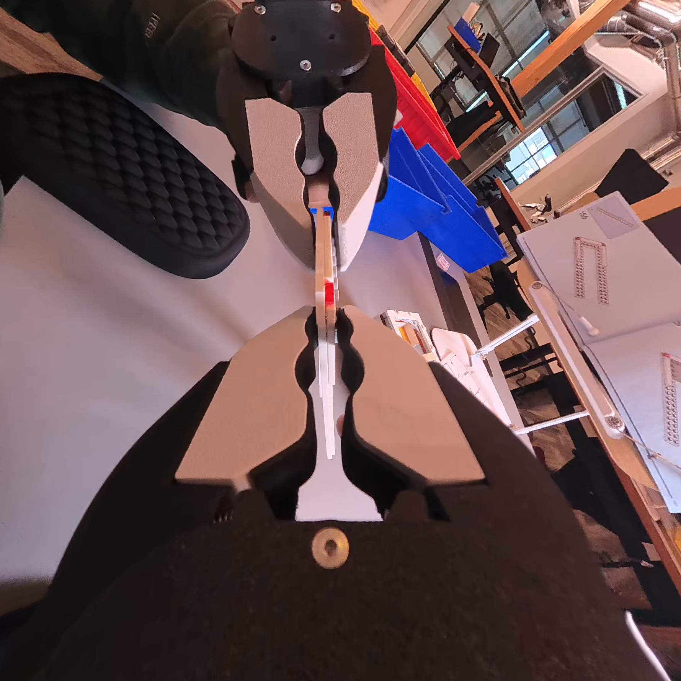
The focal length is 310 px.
The spot at pixel x=172, y=313 lies at roughly 22 centimetres from the camera.
The spot at pixel x=17, y=193 sits 18 centimetres from the camera.
The distance from the camera to the spot at pixel x=168, y=196 is 24 centimetres.
Of the spot at pixel x=677, y=328 and the spot at pixel x=448, y=177, the shallower in depth is the spot at pixel x=677, y=328.
Seen from the camera, of the spot at pixel x=574, y=464 and the spot at pixel x=42, y=50 the further one is the spot at pixel x=574, y=464.
